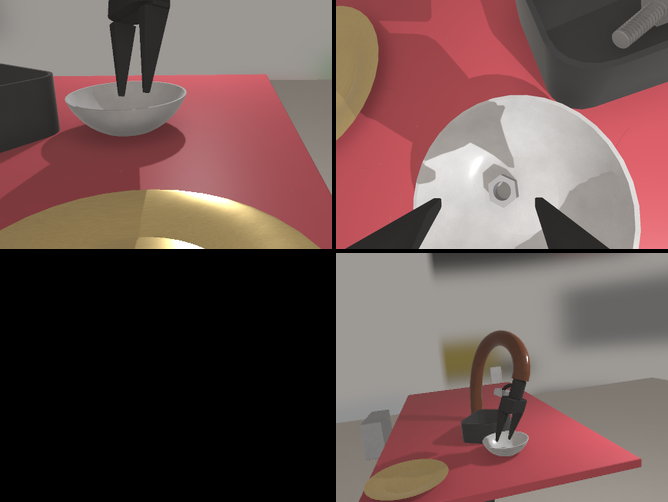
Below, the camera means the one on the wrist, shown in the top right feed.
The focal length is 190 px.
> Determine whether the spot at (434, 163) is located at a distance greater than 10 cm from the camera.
yes
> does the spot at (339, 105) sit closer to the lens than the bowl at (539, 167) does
no
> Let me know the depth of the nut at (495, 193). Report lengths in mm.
about 184 mm
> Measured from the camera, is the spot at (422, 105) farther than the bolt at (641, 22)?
yes
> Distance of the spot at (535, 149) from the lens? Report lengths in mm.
about 191 mm
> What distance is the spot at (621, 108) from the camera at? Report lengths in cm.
about 18.5 cm
